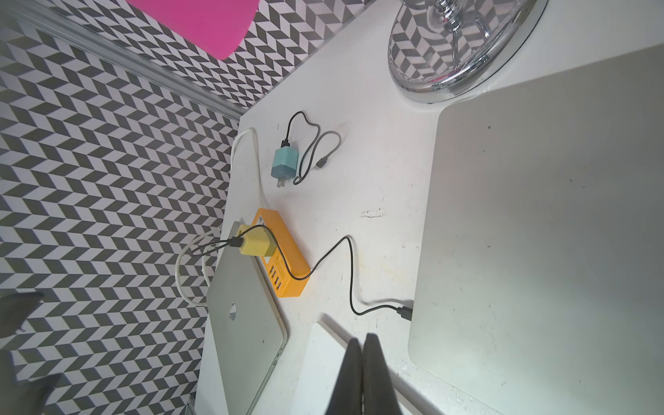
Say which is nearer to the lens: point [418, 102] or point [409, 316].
point [409, 316]
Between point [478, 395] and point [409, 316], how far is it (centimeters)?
6.3
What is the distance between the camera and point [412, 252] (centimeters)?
21.4
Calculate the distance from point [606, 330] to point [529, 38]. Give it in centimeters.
19.4
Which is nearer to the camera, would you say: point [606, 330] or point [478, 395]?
point [606, 330]
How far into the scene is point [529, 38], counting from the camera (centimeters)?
18.1
